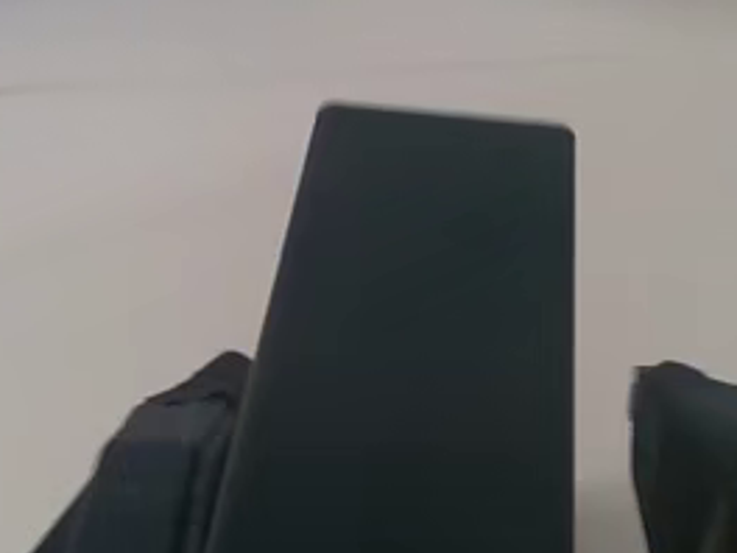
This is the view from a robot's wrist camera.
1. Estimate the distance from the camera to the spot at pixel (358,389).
0.073 m
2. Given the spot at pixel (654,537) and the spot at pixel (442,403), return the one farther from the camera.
The spot at pixel (654,537)
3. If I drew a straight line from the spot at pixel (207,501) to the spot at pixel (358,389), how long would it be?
0.012 m
